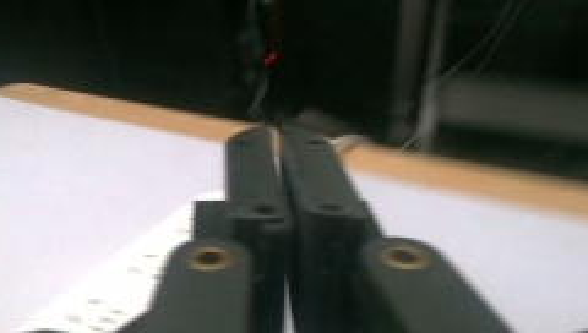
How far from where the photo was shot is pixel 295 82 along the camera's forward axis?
2.405m

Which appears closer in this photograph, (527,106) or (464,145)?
(527,106)

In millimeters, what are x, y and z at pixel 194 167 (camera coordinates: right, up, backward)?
(-87, -1, -460)

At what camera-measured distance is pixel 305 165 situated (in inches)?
3.61

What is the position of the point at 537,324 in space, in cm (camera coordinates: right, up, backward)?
(12.6, -8.2, -30.5)

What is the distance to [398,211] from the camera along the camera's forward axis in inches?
16.02

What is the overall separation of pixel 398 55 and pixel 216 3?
71.1 centimetres

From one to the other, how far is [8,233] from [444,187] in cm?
35.5

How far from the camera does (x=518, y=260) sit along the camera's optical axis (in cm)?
35.7

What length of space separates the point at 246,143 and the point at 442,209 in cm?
33.2

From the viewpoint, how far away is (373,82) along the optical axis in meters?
2.138

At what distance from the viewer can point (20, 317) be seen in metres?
0.273

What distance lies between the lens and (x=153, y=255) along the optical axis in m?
0.286

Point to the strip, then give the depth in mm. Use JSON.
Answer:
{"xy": [118, 290], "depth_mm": 260}

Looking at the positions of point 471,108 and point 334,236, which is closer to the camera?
point 334,236

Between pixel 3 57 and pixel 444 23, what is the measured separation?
1350 mm

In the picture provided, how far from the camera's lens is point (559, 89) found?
1.882 metres
